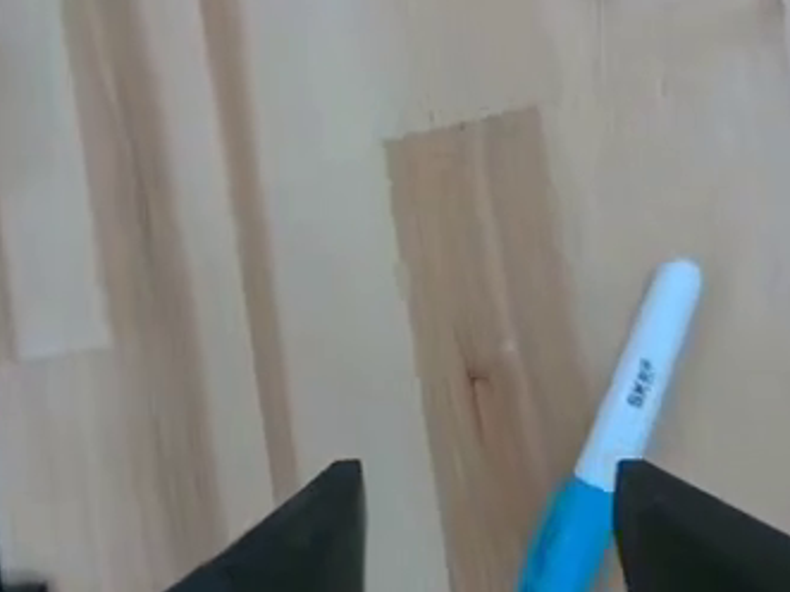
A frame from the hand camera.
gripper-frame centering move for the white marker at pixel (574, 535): 2 centimetres to the right; 4 centimetres down
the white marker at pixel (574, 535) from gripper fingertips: 7 centimetres
